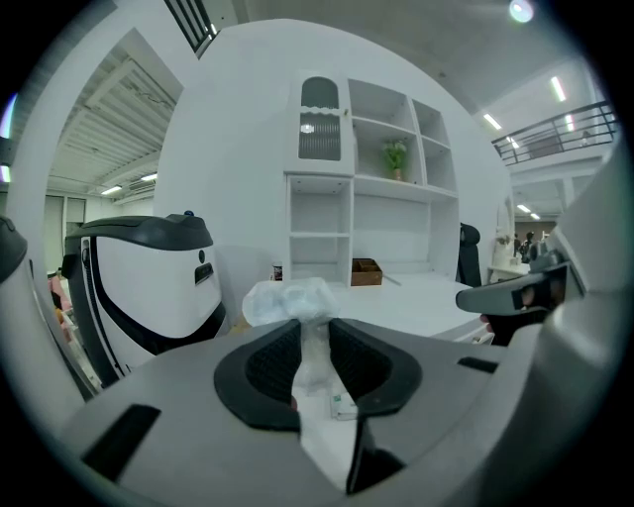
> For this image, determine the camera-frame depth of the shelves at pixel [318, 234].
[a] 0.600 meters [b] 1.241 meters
[a] 0.600 meters
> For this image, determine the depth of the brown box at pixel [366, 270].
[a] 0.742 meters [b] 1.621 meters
[a] 0.742 meters
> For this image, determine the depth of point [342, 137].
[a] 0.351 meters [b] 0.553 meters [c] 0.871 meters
[b] 0.553 meters
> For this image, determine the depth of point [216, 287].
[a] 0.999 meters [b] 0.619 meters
[b] 0.619 meters
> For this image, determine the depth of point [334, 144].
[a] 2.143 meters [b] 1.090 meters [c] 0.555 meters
[c] 0.555 meters
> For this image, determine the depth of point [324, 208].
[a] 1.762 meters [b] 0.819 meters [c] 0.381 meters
[b] 0.819 meters
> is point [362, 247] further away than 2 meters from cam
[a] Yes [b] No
[b] No
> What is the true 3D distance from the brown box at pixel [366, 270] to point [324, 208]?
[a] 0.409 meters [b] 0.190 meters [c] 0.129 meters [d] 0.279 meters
[a] 0.409 meters
